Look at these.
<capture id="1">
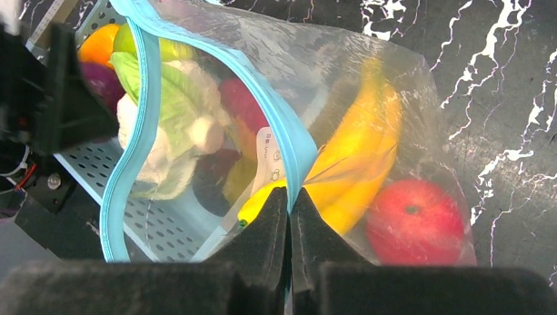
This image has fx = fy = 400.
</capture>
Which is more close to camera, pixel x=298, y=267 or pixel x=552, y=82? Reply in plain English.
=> The nearer one is pixel x=298, y=267.
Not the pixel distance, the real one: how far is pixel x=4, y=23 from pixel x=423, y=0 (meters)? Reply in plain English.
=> Roughly 0.35 m in a straight line.
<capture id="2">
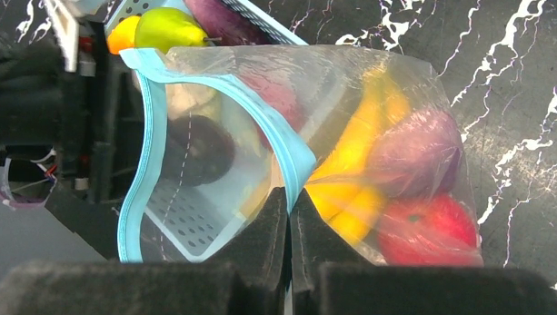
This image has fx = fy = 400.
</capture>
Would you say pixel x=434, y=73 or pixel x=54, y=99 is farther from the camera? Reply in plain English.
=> pixel x=434, y=73
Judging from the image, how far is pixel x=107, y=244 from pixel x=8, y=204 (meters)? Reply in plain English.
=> Roughly 0.18 m.
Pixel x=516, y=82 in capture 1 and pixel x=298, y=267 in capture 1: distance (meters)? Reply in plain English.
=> Straight line: 0.34 m.
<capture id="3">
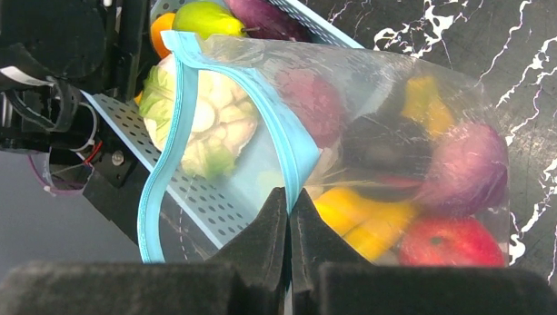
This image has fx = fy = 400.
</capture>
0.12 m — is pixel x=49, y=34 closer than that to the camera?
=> No
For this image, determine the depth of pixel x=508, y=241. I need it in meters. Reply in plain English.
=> 0.32 m from the camera.
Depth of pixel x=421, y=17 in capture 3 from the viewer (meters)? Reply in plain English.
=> Depth: 0.37 m.
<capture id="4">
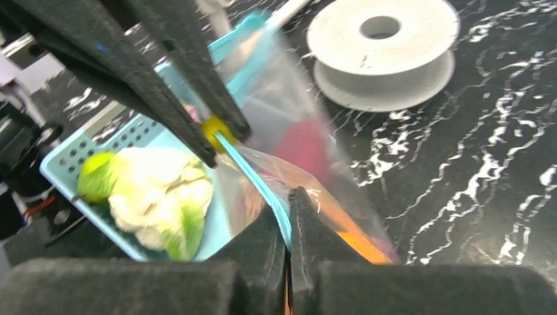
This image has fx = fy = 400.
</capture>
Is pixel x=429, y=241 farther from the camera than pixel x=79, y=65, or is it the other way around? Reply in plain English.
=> pixel x=429, y=241
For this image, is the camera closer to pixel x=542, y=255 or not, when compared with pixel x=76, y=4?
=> No
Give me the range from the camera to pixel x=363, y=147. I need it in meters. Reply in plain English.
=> 0.49 m, roughly.
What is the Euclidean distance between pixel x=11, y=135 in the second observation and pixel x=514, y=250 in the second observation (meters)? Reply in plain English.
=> About 0.38 m, straight-line.
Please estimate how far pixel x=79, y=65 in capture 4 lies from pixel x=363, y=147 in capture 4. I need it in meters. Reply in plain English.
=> Roughly 0.38 m in a straight line.
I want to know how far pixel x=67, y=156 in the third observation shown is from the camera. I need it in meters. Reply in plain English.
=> Close to 0.55 m.
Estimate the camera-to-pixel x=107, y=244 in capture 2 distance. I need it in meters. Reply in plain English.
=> Its depth is about 0.48 m.
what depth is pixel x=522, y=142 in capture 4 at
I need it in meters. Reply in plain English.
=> Maybe 0.44 m.
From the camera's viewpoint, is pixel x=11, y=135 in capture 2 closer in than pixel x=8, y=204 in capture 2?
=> Yes
